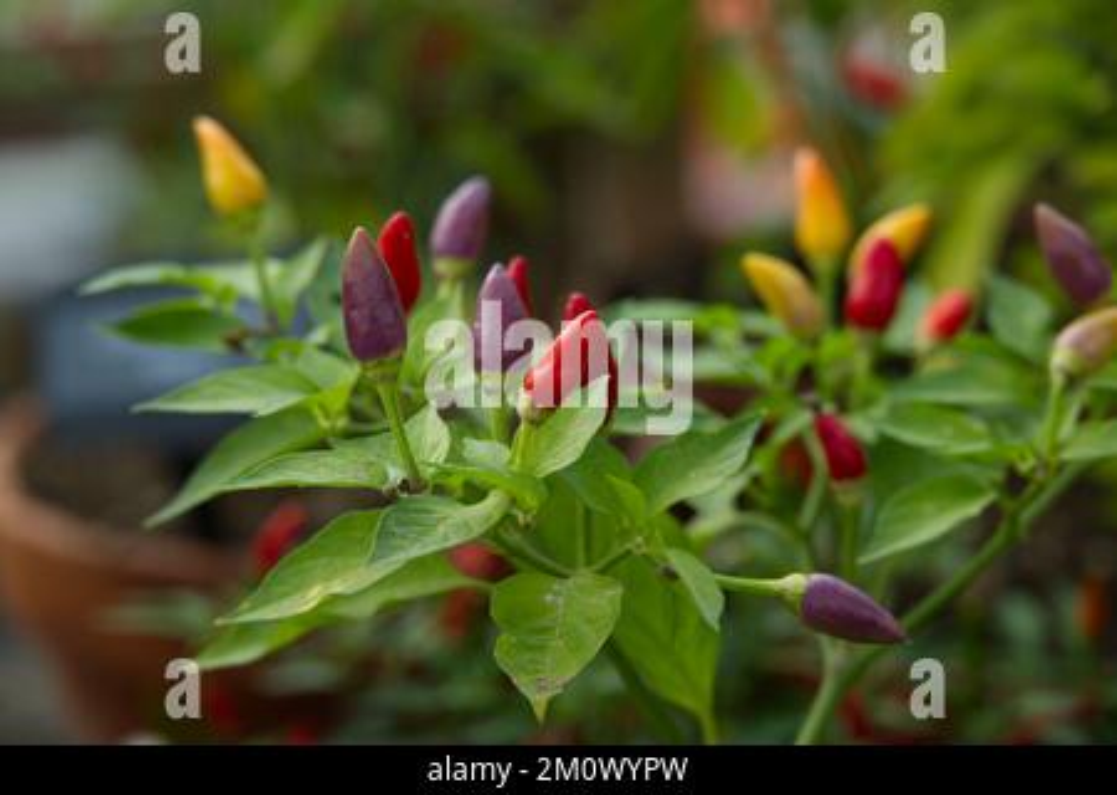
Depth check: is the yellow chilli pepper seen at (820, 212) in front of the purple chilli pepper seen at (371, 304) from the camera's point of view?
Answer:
no
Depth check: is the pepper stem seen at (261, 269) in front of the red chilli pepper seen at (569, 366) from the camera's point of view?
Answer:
no
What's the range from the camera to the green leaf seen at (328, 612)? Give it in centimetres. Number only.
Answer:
53.8
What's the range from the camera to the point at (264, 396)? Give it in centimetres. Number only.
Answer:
52.4
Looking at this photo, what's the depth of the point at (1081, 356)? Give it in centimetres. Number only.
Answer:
53.9
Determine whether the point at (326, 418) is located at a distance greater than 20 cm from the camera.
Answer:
yes
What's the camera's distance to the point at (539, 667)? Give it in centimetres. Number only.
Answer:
47.4
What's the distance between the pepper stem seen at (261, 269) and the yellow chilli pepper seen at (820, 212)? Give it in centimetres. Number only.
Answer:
13.1
